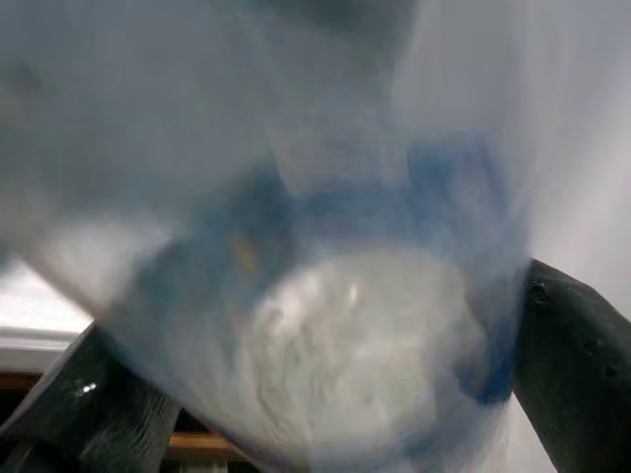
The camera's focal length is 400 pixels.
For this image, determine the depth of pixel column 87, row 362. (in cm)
Approx. 6.0 centimeters
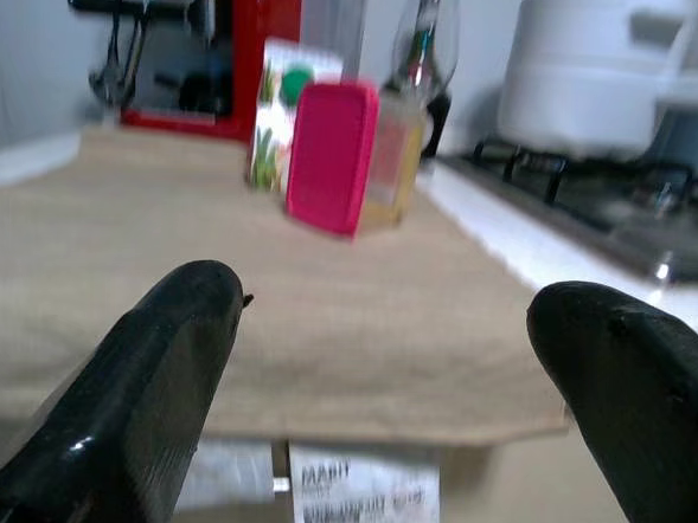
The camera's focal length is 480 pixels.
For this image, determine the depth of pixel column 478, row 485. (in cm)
Approx. 28.9 centimeters
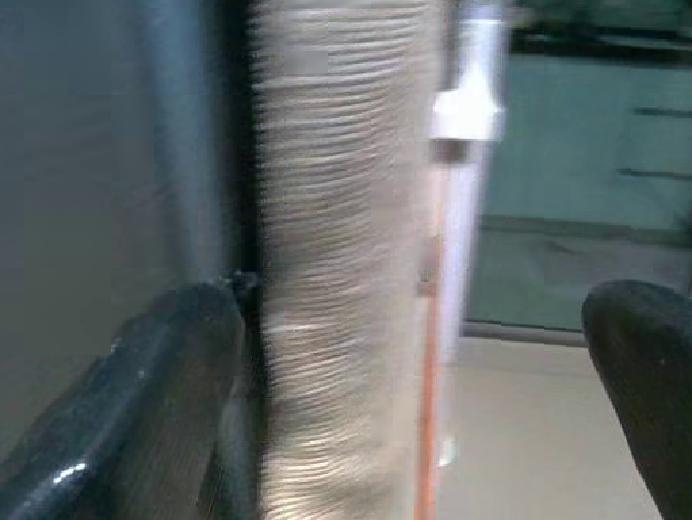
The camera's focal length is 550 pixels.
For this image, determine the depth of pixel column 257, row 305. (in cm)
Approx. 10.5 centimeters
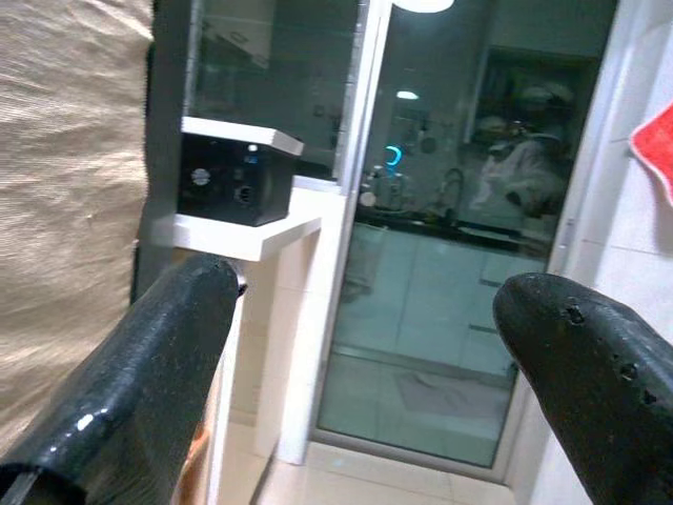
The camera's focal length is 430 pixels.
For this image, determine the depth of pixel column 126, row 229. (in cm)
Approx. 38.0 centimeters
